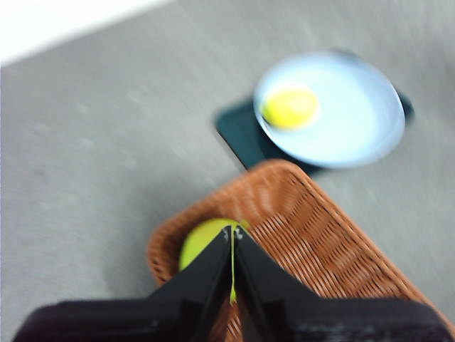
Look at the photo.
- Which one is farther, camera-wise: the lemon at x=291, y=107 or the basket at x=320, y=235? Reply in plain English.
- That's the lemon.
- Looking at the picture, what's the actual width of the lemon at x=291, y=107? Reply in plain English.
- Just about 57 millimeters.
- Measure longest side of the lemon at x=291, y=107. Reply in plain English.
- It measures roughly 81 millimeters.
